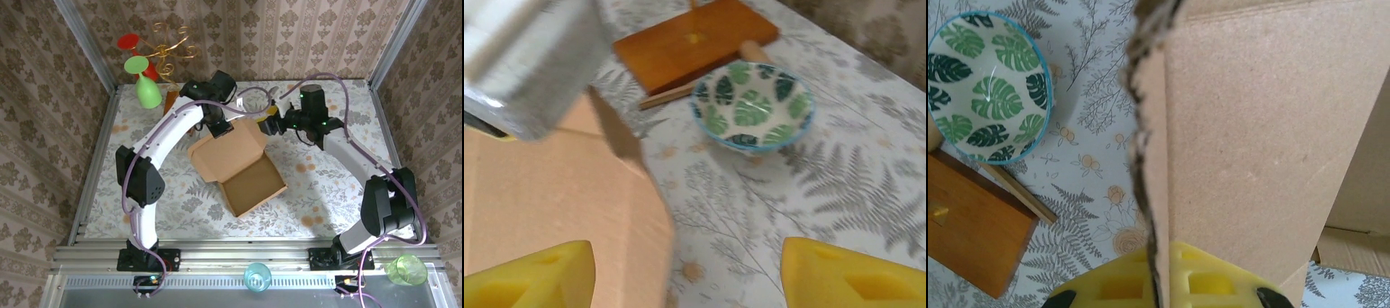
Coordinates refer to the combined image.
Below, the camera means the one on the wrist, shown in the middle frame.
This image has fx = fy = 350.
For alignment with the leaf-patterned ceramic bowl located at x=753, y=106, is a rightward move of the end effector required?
Yes.
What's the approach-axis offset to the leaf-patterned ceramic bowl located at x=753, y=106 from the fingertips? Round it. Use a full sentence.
Projected onto the approach axis, the distance from the fingertips to the leaf-patterned ceramic bowl located at x=753, y=106 comes to 12in.
